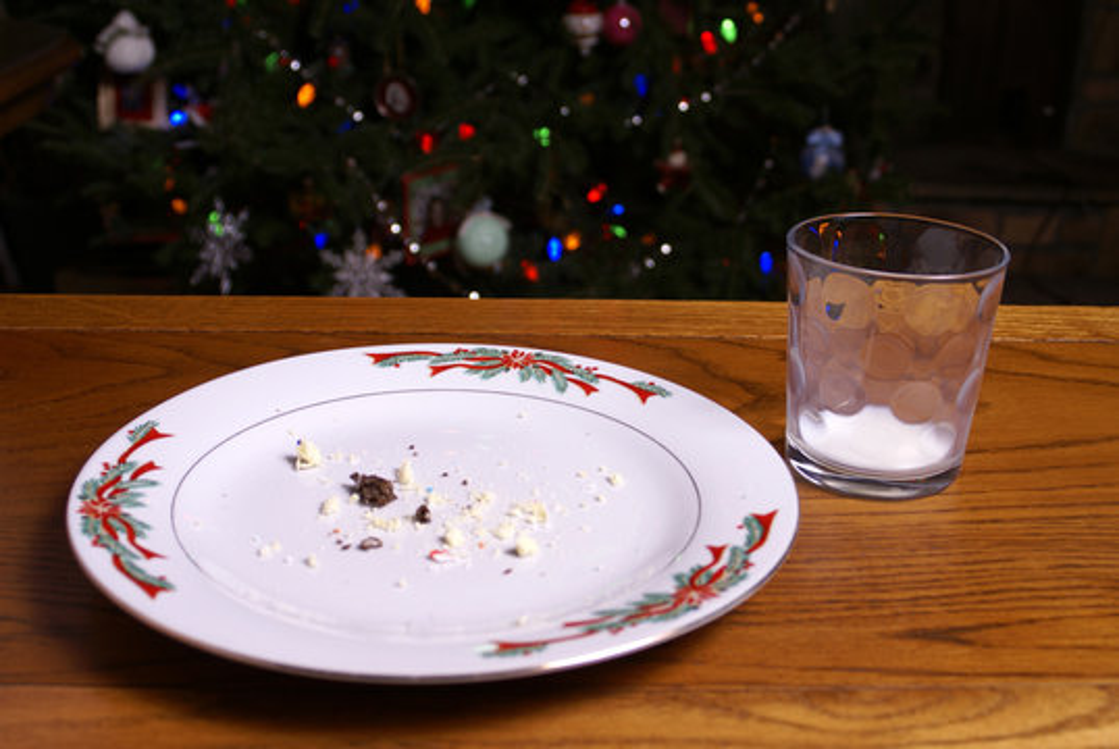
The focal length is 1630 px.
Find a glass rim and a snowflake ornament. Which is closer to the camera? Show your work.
Glass rim: pixel (899, 273), depth ≈ 64.9 cm
Snowflake ornament: pixel (221, 246), depth ≈ 164.1 cm
Compare the depths: 64.9 < 164.1
Closer: glass rim
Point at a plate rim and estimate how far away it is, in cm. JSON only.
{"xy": [441, 679], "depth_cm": 50.4}
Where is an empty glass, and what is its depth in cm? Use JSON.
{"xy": [887, 348], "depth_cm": 63.3}
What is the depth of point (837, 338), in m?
0.641
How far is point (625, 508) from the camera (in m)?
0.630
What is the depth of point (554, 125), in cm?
160.1
